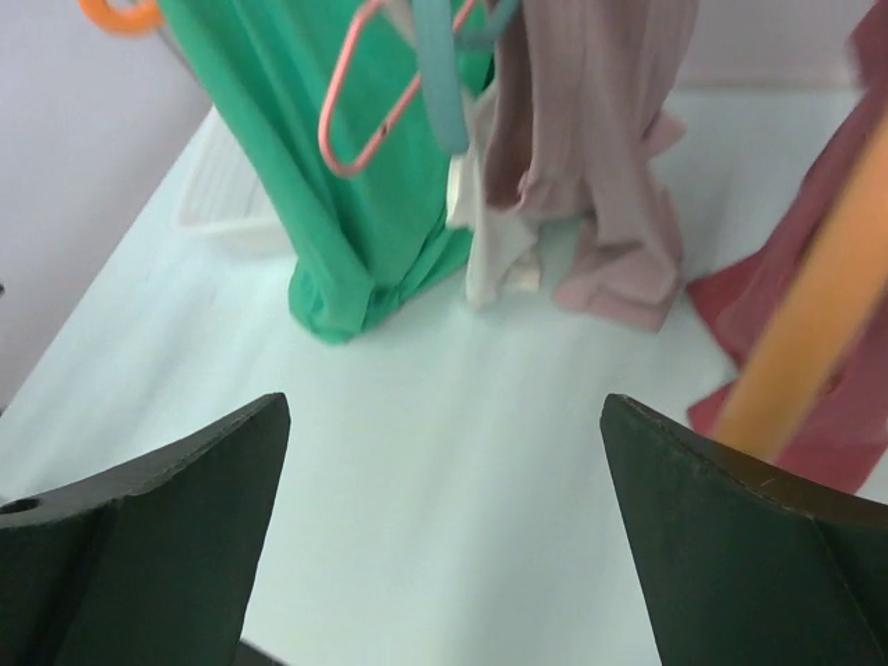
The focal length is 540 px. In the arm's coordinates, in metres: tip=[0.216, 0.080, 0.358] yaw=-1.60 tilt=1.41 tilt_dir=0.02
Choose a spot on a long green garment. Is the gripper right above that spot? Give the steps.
Long green garment: pixel (371, 239)
Spot straight below the gripper: (578, 559)
Offset right in the image ~ -0.128 m
Offset up in the image ~ 0.237 m
Image right, in the arm's axes = (cos(yaw), sin(yaw)) = (cos(-1.60), sin(-1.60)) = (-0.029, -1.000)
Image up, in the arm's axes = (-sin(yaw), cos(yaw)) = (1.000, -0.029)
Move = offset right * image right + offset up * image up = -0.128 * (-0.029, -1.000) + 0.237 * (1.000, -0.029) = (0.241, 0.121) m
Goal = tip + move = (0.216, 0.080) + (0.241, 0.121) = (0.457, 0.201) m
Distance to move = sqrt(0.241**2 + 0.121**2) = 0.270 m
Lined up (within 0.02 m)? 0.270 >= 0.02, so no
